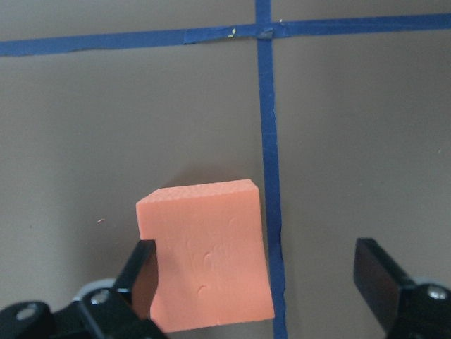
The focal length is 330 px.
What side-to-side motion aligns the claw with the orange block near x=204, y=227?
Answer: left 0.9 inches
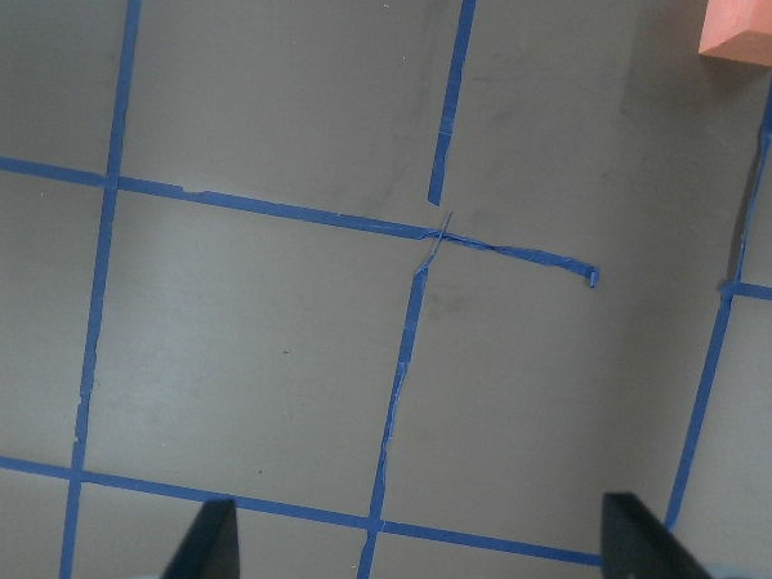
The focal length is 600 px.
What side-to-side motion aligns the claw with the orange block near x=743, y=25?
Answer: right 8.9 inches
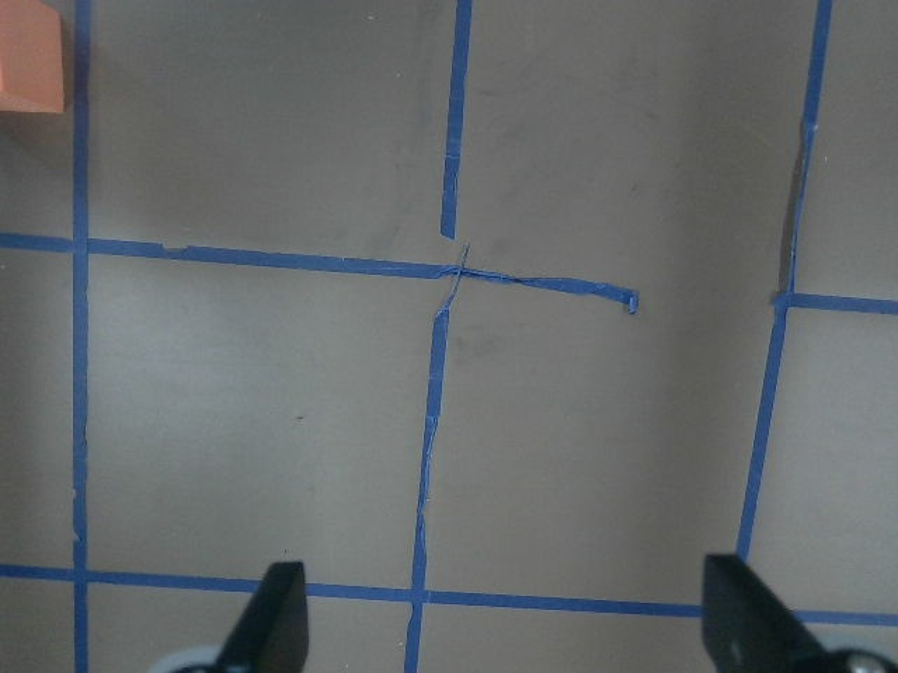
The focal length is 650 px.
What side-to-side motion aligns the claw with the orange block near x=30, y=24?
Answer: left 10.4 inches
